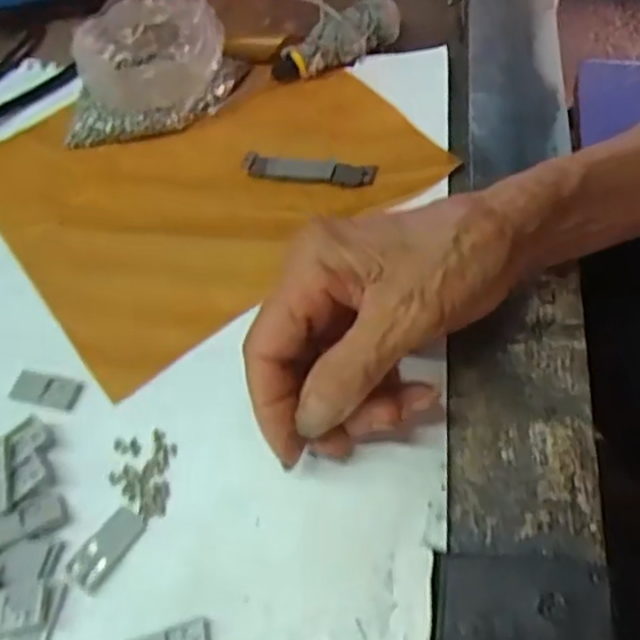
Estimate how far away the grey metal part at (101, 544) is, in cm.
25.4
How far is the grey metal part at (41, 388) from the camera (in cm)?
29.3
